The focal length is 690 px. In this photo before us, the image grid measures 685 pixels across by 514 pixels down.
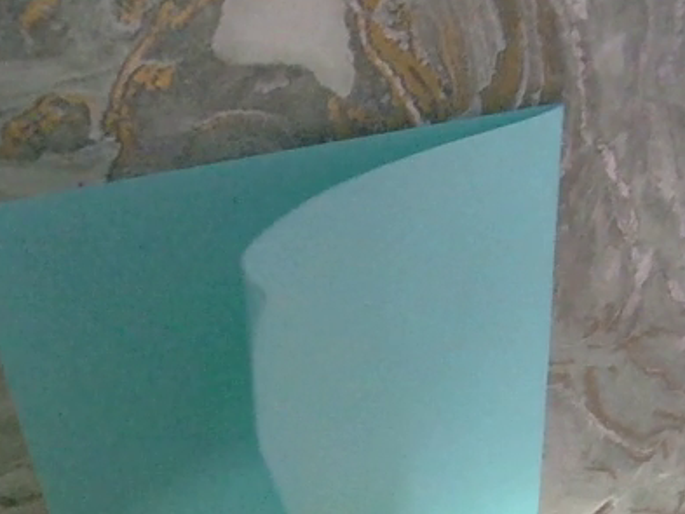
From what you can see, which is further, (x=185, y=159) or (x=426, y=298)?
(x=426, y=298)

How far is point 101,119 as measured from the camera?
0.276 feet

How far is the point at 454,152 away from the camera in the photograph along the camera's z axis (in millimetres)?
113

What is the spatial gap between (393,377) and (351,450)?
1.5 cm

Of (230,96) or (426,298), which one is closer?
(230,96)

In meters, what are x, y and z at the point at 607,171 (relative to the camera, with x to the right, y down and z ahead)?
(0.055, -0.018, 0.139)

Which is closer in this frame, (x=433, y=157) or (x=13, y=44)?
(x=13, y=44)

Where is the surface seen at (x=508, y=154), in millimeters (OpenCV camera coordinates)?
(29, -18, 120)

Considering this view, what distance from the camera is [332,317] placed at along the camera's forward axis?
0.11m

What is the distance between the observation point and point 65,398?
3.50 inches

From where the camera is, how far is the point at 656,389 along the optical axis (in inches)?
6.91

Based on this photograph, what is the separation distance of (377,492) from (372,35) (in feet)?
0.26

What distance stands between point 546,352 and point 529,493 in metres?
0.04

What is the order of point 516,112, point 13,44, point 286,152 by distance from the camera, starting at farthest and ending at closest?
point 516,112 → point 286,152 → point 13,44

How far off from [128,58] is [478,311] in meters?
0.07

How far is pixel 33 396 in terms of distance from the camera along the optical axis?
0.09 metres

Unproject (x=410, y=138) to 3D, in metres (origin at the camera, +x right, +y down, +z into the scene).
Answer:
(0.011, -0.018, 0.109)

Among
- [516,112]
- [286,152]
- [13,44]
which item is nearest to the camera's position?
[13,44]

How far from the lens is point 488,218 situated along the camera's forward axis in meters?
0.12

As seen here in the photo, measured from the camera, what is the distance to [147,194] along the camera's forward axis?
0.09 metres

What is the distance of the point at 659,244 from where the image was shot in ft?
0.52

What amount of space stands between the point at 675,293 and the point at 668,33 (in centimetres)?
6.5

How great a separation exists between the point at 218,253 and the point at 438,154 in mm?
40
